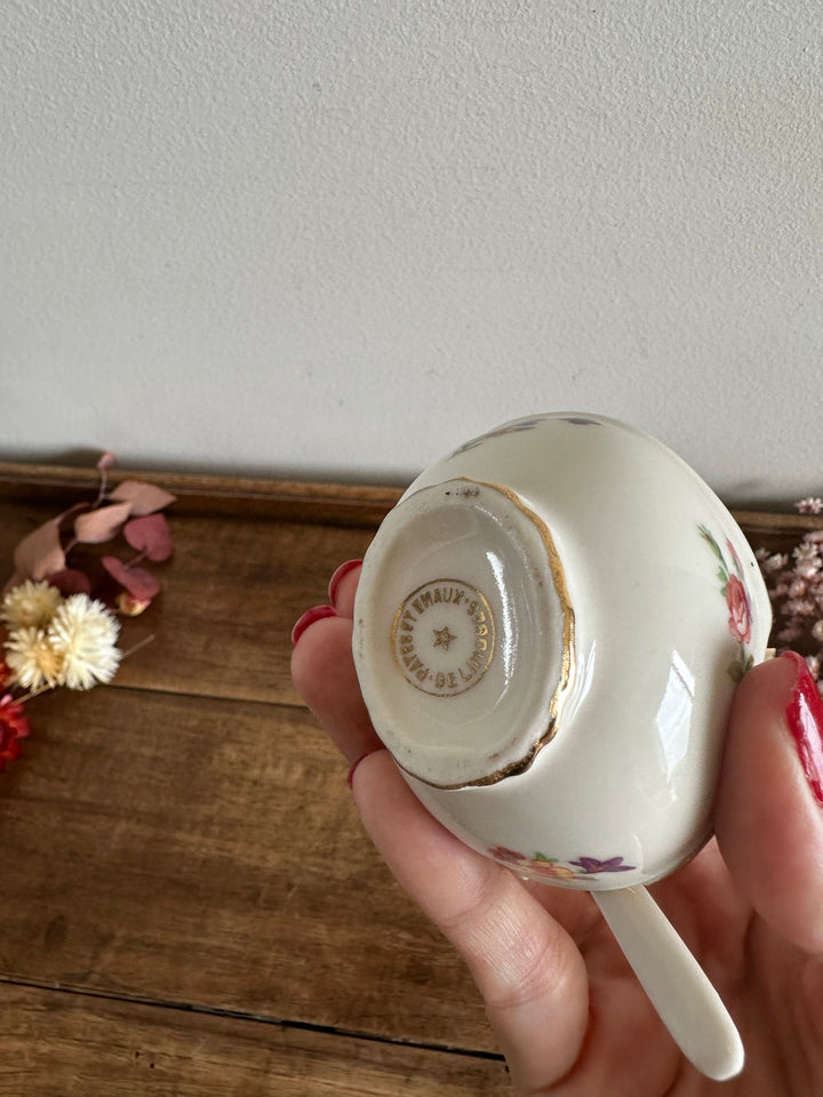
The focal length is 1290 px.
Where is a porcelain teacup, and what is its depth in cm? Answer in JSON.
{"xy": [562, 647], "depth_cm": 17.2}
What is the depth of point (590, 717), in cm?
17.7
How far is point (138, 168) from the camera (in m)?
0.25
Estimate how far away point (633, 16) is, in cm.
20.5
